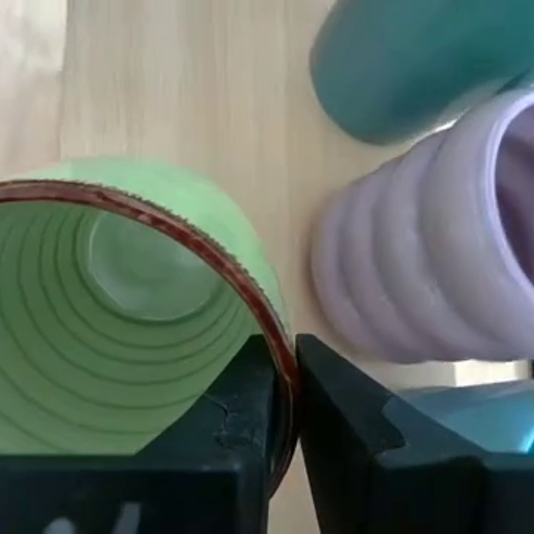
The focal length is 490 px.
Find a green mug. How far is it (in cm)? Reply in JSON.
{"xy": [58, 303], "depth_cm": 14.5}
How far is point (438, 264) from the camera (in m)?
0.146
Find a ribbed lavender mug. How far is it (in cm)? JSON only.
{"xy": [497, 252], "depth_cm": 13.2}
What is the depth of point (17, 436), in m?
0.123
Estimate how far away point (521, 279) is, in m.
0.132
